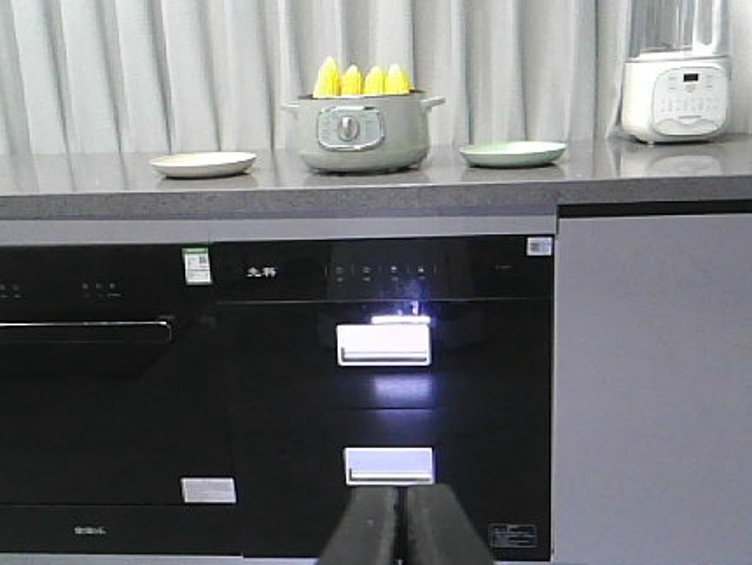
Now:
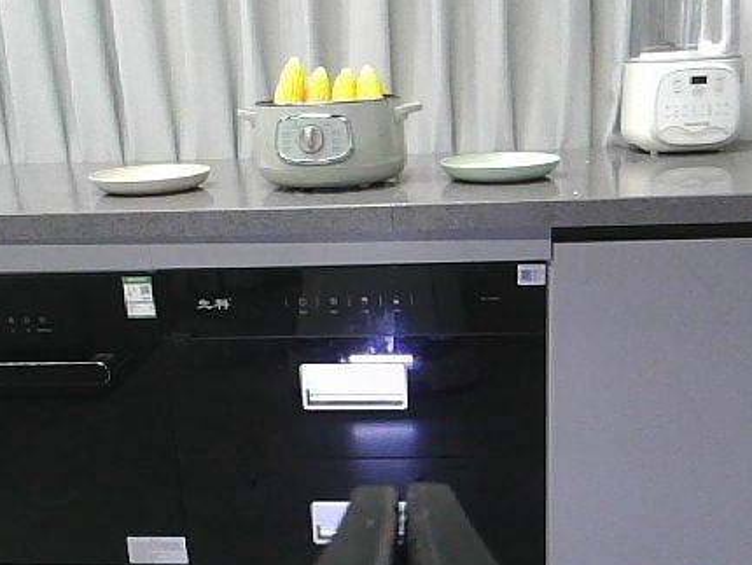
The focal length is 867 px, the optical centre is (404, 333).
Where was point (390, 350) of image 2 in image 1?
[416, 313]
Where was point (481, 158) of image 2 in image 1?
[496, 146]
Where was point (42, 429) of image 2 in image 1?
[110, 382]
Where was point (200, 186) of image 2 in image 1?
[246, 171]
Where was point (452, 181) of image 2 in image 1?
[469, 166]
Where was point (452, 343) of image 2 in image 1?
[469, 307]
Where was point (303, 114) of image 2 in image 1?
[340, 107]
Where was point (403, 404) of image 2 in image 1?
[426, 361]
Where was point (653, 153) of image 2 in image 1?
[650, 143]
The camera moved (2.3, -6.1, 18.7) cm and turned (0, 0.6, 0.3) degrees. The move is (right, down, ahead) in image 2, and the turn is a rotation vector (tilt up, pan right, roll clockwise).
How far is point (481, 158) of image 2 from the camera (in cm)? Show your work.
Match in image 1: (496, 146)
Lens distortion: small
Corrected for the turn = (496, 146) rotated by (0, -0.6, -0.3) degrees = (486, 146)
Disparity in y = 146 − 158 = -12 px
Pixels from centre = 146 − 333 = -187 px
Depth = (focal length × move down − pixels from centre × move ahead) ÷ disparity = (867 × (-6.1) − (-187) × 18.7) ÷ (-12) = (-5288.7 − (-3496.9)) ÷ (-12) = -1791.8 ÷ (-12) = 149.3 cm
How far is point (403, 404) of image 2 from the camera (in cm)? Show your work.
Match in image 1: (426, 361)
Lens distortion: small
Corrected for the turn = (426, 361) rotated by (0, -0.6, -0.3) degrees = (417, 361)
Disparity in y = 361 − 404 = -43 px
Pixels from centre = 361 − 333 = 28 px
Depth = (focal length × move down − pixels from centre × move ahead) ÷ disparity = (867 × (-6.1) − 28 × 18.7) ÷ (-43) = (-5288.7 − 523.6) ÷ (-43) = -5812.3 ÷ (-43) = 135.2 cm
